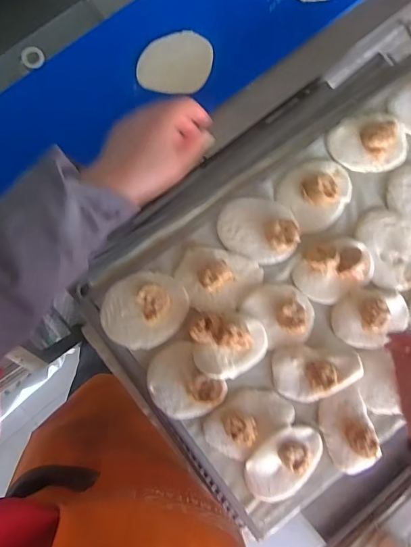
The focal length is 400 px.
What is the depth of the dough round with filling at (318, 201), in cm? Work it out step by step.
Edge pixels: (292, 213), (346, 171)
Actual size ≈ 9.1 cm
Size in the image = √((346 - 292)² + (213 - 171)²) = 68 px
Depth = focal length · actual size / size in the image = 400 · 9.1 / 68 = 53.5 cm
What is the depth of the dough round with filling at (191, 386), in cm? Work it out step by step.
Edge pixels: (156, 354), (208, 413)
Actual size ≈ 9.9 cm
Size in the image = √((208 - 156)² + (413 - 354)²) = 79 px
Depth = focal length · actual size / size in the image = 400 · 9.9 / 79 = 50.1 cm
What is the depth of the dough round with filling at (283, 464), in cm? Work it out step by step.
Edge pixels: (317, 430), (253, 495)
Actual size ≈ 11.9 cm
Size in the image = √((317 - 253)² + (495 - 430)²) = 91 px
Depth = focal length · actual size / size in the image = 400 · 11.9 / 91 = 52.3 cm
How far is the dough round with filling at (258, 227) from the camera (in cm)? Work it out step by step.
Edge pixels: (216, 231), (300, 231)
Actual size ≈ 10.8 cm
Size in the image = 300 - 216 = 84 px
Depth = focal length · actual size / size in the image = 400 · 10.8 / 84 = 51.4 cm
